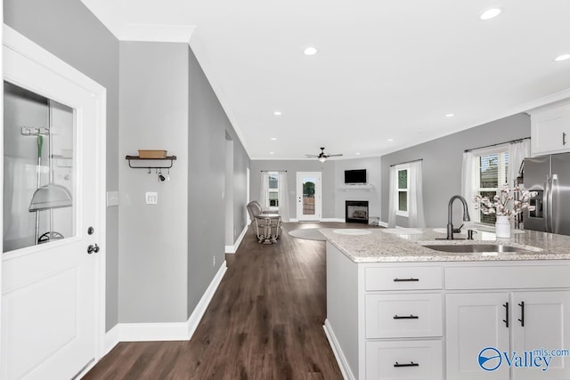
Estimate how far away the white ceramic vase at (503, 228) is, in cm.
207.2
